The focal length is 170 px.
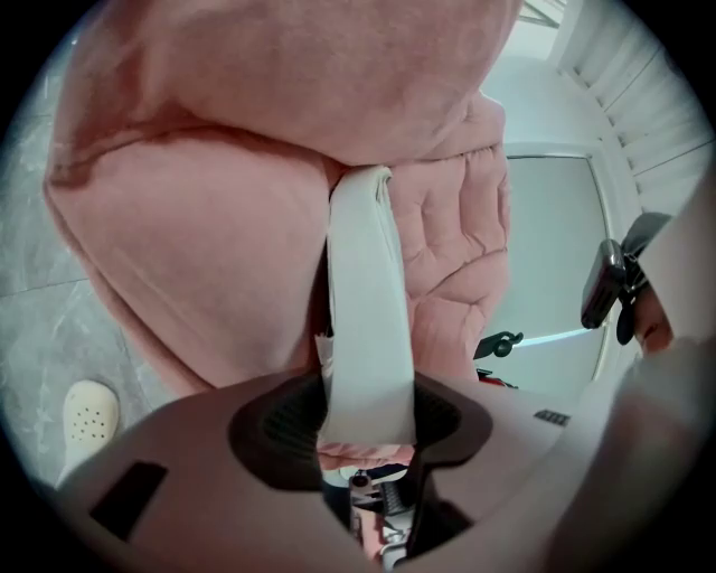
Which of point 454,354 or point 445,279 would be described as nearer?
point 454,354

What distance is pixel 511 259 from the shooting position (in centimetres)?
101.3

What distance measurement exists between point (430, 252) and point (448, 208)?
115 millimetres

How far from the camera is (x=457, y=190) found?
335mm

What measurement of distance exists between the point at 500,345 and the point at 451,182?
1.01m

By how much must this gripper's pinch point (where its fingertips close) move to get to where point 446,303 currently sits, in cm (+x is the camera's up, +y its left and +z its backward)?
(0.8, -21.4, -28.9)

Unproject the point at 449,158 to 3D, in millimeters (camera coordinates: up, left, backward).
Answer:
(270, -189, -281)

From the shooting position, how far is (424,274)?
392mm

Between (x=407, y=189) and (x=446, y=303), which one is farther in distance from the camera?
(x=446, y=303)

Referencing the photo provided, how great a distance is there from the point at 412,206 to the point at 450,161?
14.2cm

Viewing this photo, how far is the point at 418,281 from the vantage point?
390 millimetres

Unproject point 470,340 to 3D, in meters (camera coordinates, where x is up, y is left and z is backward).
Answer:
(-0.123, -0.248, -0.329)

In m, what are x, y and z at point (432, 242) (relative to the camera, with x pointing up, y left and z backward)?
(0.109, -0.181, -0.393)

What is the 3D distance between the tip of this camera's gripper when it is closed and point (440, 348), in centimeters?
24.8

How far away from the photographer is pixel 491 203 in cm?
35.7

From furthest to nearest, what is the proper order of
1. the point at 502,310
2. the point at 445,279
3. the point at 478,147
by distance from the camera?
the point at 502,310 → the point at 445,279 → the point at 478,147

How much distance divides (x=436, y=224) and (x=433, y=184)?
0.10 m

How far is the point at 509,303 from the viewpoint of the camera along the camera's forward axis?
1.07 m

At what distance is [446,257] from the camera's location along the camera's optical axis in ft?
1.34

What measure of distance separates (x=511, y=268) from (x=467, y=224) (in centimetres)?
106.3

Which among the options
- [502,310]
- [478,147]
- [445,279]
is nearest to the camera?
[478,147]

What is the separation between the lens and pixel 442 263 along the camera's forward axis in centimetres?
40.8

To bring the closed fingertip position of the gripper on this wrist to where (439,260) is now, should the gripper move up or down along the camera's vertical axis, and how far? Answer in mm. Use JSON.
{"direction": "up", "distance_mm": 119}

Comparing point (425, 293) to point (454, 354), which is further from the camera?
point (425, 293)

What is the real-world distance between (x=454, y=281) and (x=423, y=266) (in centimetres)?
12.3

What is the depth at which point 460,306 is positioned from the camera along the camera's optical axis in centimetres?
39.9
